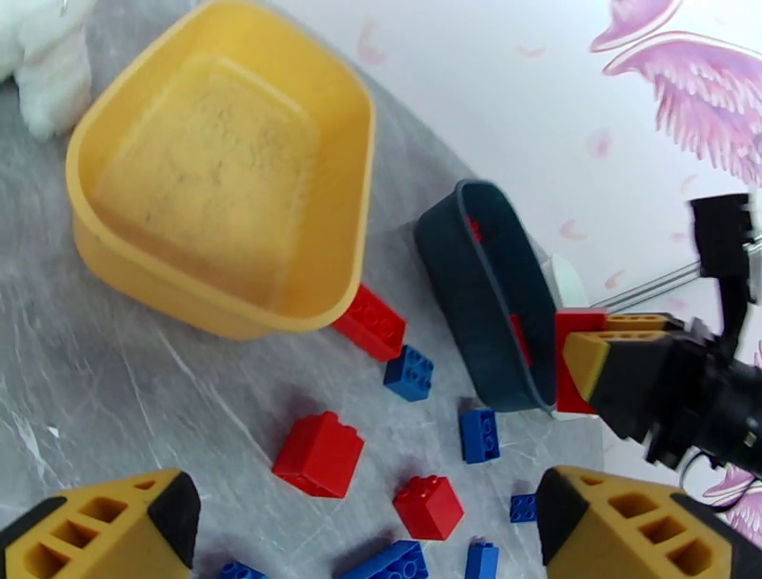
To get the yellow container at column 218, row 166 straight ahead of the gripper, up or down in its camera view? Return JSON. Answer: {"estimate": "up"}
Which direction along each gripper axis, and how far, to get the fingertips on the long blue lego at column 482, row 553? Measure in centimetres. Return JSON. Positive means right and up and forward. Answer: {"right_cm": 9.7, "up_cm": -24.5, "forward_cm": 9.2}
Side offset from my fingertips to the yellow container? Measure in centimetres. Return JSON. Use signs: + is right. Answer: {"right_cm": -10.3}
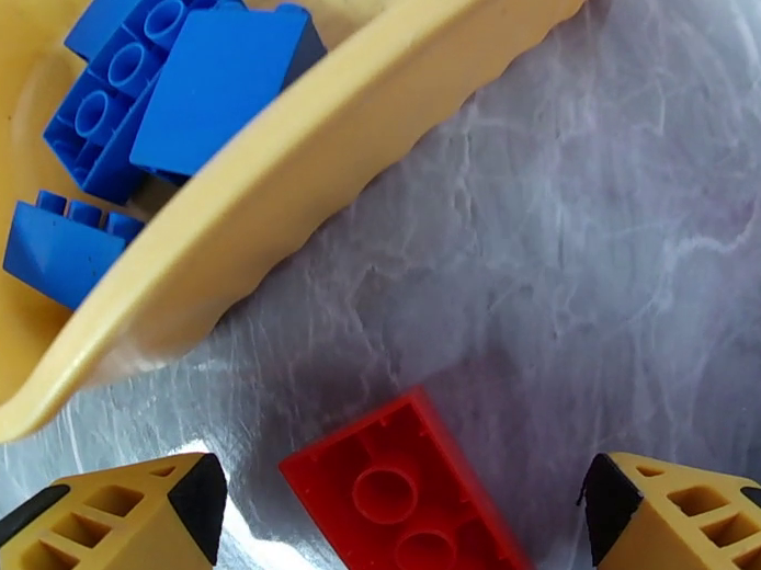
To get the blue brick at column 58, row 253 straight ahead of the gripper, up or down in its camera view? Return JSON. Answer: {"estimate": "up"}
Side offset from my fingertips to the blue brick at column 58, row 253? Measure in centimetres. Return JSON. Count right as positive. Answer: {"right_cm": -8.1}
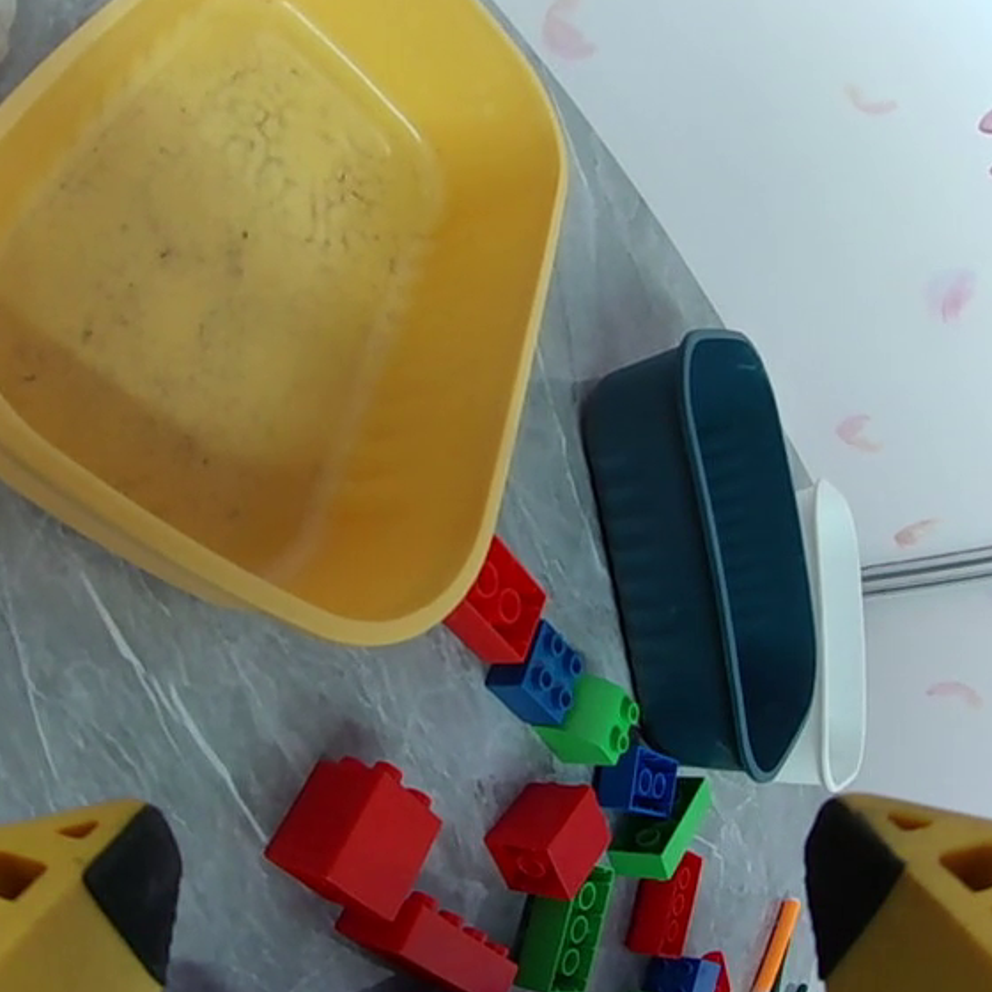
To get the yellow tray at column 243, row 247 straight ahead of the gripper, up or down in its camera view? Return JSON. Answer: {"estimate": "up"}
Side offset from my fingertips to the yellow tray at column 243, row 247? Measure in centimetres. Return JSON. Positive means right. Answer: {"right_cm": -8.4}
